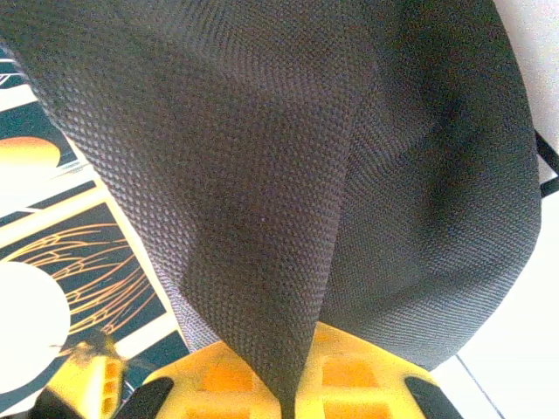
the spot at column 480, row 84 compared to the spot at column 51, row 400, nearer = the spot at column 480, row 84
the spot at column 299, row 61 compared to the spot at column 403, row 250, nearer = the spot at column 299, row 61
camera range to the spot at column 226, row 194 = 2.7 in
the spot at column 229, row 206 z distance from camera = 2.7 in
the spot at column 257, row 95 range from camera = 2.9 in
